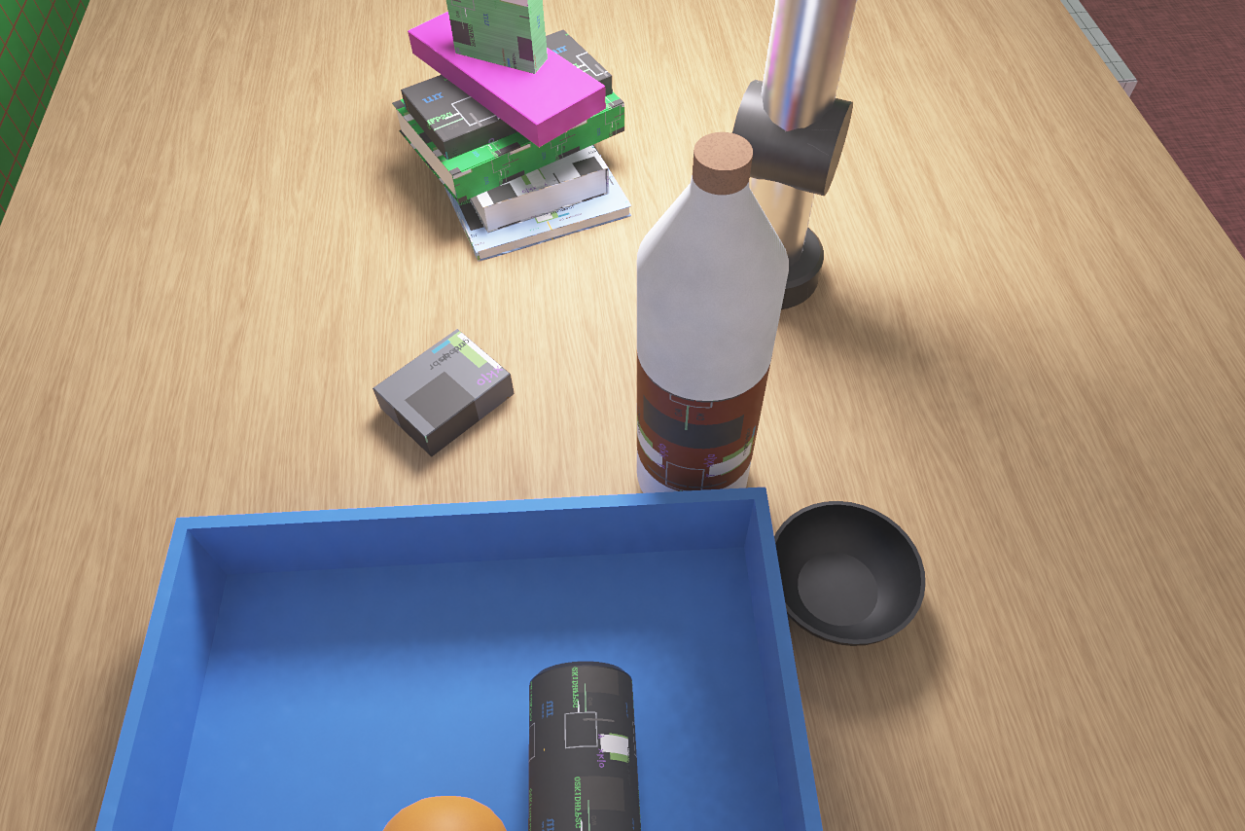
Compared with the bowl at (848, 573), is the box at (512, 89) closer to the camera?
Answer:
No.
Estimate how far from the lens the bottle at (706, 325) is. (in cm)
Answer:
50.3
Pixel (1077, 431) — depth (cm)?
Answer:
73.0
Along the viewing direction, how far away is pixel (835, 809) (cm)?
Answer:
57.0
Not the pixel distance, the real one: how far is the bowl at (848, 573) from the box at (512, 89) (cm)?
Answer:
49.9
